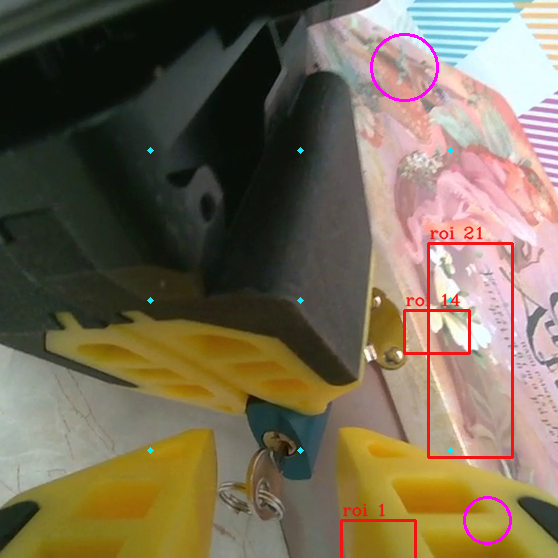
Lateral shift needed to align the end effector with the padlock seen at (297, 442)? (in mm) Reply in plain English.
For the padlock seen at (297, 442): 4 mm right.
